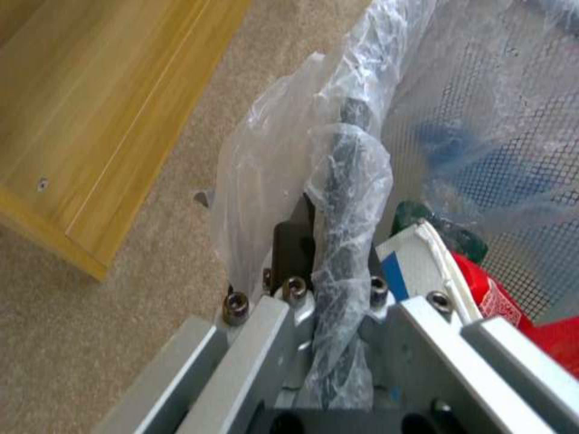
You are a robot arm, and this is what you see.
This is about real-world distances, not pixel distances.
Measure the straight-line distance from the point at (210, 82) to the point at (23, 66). It's about 0.280 meters.
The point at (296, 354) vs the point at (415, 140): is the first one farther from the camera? No
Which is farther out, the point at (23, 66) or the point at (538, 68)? The point at (23, 66), it's more distant.
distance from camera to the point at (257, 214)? 0.158 meters from the camera.
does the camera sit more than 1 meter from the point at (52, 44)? No
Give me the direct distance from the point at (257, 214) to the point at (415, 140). My estimate is 0.121 meters.
